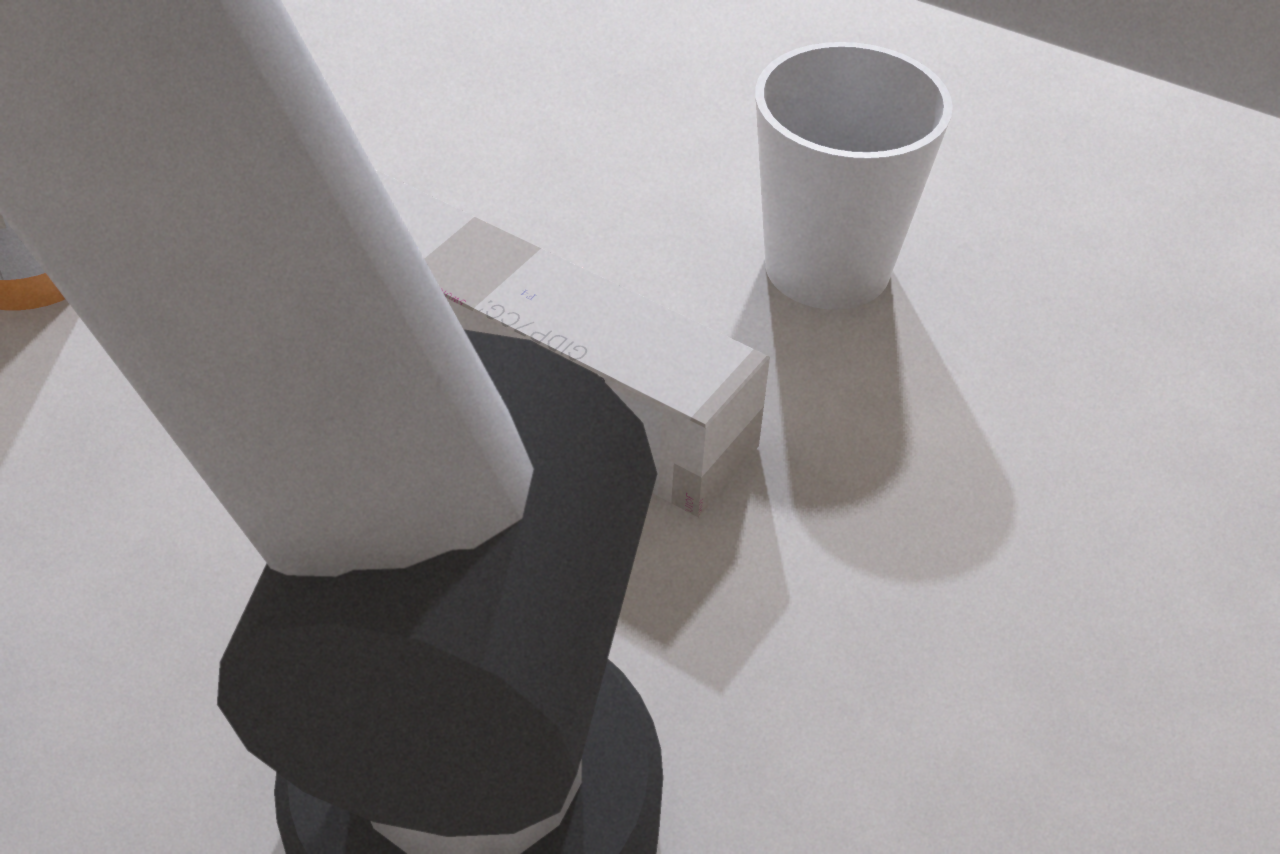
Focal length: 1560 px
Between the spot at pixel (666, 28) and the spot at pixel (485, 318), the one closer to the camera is the spot at pixel (485, 318).
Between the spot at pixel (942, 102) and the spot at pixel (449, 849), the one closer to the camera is the spot at pixel (449, 849).
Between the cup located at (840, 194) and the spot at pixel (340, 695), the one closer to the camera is the spot at pixel (340, 695).
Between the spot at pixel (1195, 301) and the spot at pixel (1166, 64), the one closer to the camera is the spot at pixel (1166, 64).
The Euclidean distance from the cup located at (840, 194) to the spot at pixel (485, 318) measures 0.130 metres.
